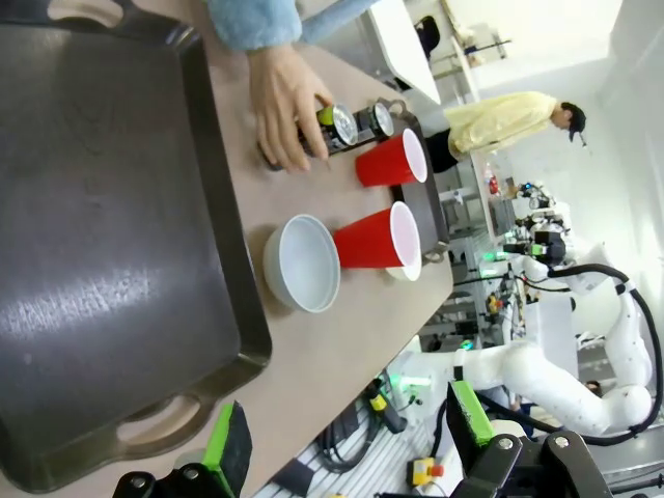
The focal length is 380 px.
**Question:** Guess how far the spot at (82, 304) is from the lens. Answer in millimetres.
**Answer:** 248

**Question:** Estimate how far from the lens the spot at (146, 272) is. Answer in millimetres.
**Answer:** 305

**Question:** What's the z-distance of the spot at (183, 62) from the camera (millimetres)?
**Answer:** 357

**Question:** If I'm looking through this camera, how far away is the spot at (579, 191) (millimetres)?
**Answer:** 3722

